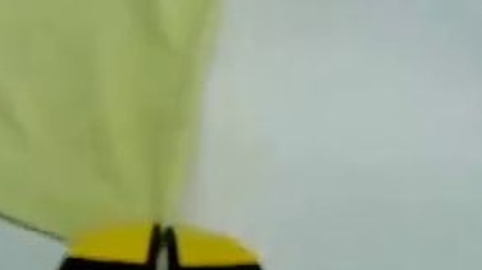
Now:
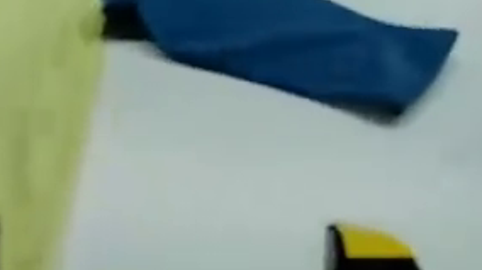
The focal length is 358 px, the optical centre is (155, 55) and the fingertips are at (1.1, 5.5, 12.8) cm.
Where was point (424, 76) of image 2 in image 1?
out of view
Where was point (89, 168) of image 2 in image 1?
[234, 5]
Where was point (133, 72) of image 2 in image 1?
out of view
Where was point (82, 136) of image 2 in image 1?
out of view
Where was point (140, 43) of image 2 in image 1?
out of view
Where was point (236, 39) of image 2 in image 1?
out of view
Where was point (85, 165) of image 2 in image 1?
[229, 1]
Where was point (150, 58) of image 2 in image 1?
out of view
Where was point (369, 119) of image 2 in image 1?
out of view
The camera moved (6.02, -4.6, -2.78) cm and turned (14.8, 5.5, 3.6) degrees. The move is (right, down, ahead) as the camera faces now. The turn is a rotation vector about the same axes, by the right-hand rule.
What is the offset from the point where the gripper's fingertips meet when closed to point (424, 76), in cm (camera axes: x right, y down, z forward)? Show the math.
Match in image 1: out of view, so can't triangulate
Depth by eye ≈ 19.9 cm
Right of the camera ≈ 18.8 cm
Down from the camera ≈ 1.5 cm
From the fingertips = (right, down, depth) − fingertips = (18.8, 1.5, 19.9) − (1.1, 5.5, 12.8) = (17.7, -4.0, 7.1) cm
Between the fingers? no
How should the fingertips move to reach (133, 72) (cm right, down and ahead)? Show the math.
Match in image 1: out of view, so can't triangulate
Depth by eye ≈ 24.0 cm
Right of the camera = (x − centre x) × depth / focal length = (133 − 155) × 24.0 / 358 = -1.5 cm
Down from the camera = (y − centre y) × depth / focal length = (72 − 55) × 24.0 / 358 = 1.1 cm
From the fingertips = (right, down, depth) − fingertips = (-1.5, 1.1, 24.0) − (1.1, 5.5, 12.8) = (-2.6, -4.4, 11.2) cm
Between the fingers? no
